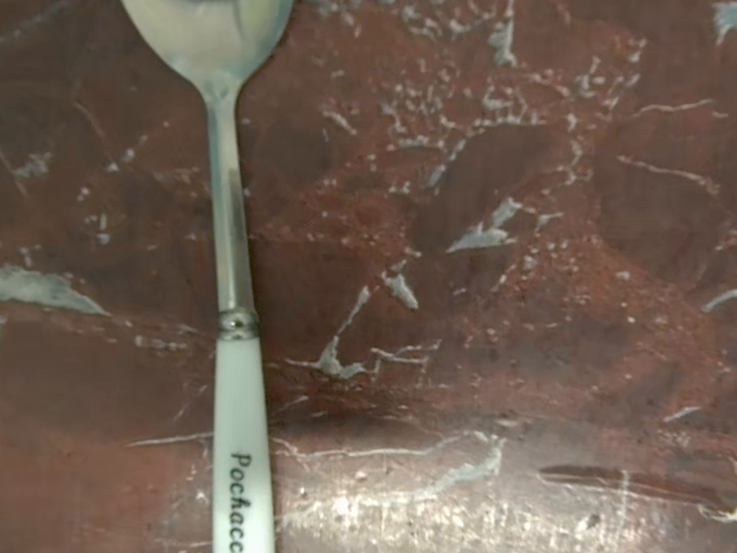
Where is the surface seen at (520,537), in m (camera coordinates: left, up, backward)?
(-0.038, -0.062, -0.129)

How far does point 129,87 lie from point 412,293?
0.236 feet

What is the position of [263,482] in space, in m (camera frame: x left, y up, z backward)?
(0.023, -0.043, -0.113)

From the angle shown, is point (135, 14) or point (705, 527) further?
point (705, 527)

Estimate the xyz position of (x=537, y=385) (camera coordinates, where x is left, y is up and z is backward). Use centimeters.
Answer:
(-3.9, -2.4, -12.4)

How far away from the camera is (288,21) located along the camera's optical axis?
0.111 m

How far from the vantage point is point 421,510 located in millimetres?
127

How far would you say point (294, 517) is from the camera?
126 millimetres

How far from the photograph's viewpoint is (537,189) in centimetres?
11.8

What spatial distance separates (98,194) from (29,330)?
34mm

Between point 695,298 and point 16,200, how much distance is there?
0.495 feet

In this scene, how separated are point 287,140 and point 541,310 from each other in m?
0.066

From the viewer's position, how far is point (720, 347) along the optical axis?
12.5 cm

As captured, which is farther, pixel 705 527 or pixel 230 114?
pixel 705 527

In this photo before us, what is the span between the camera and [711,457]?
129 mm

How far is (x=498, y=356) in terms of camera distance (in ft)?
0.401

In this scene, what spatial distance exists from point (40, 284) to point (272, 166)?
0.189ft

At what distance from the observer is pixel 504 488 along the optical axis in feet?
0.417

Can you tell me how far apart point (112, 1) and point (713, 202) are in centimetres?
13.0

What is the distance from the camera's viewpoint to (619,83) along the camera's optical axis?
0.379 ft
